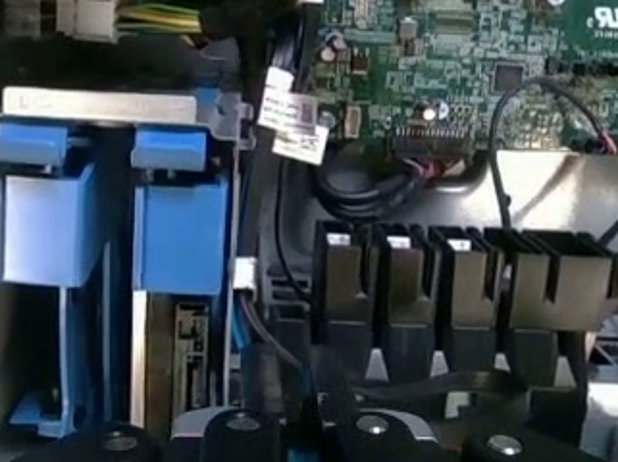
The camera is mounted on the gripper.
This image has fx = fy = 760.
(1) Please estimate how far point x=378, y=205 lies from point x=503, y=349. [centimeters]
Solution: 7.8cm
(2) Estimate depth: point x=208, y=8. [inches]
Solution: 9.1in
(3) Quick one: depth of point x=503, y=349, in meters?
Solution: 0.265m
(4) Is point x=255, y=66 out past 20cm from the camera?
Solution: yes
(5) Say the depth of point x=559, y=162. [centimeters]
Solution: 34.2cm
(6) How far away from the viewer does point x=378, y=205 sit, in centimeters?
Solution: 31.2cm
